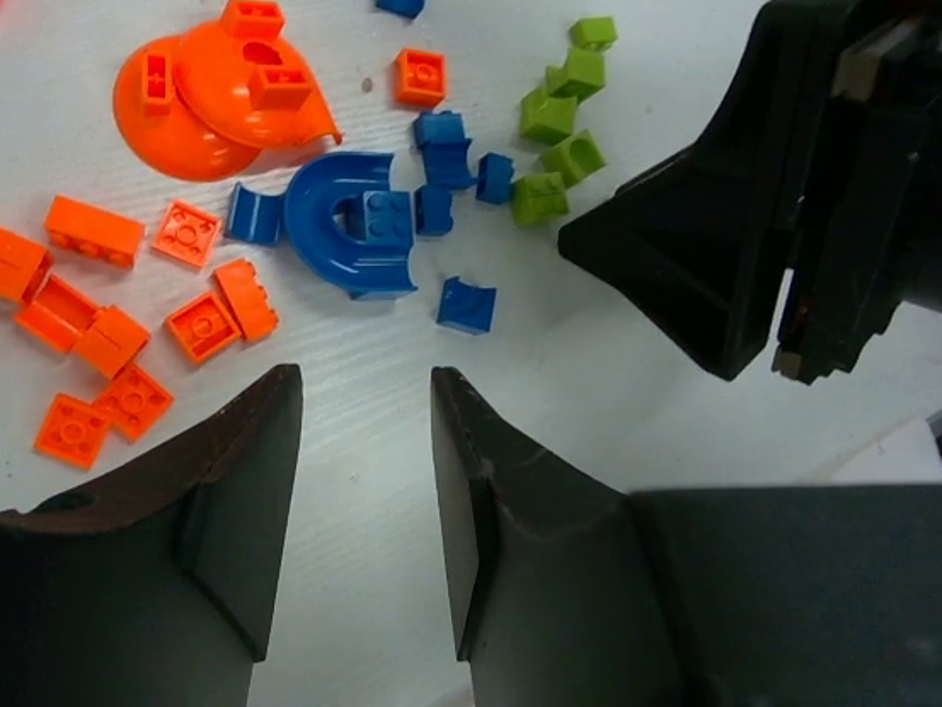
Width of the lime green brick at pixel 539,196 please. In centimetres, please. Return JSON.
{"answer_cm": 1.9}
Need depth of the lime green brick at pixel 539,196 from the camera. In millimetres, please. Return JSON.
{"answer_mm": 235}
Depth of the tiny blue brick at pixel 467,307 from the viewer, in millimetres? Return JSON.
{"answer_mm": 225}
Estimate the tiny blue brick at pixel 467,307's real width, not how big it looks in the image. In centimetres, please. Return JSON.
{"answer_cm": 1.8}
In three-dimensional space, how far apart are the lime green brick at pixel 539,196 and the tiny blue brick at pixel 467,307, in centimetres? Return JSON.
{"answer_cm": 4.8}
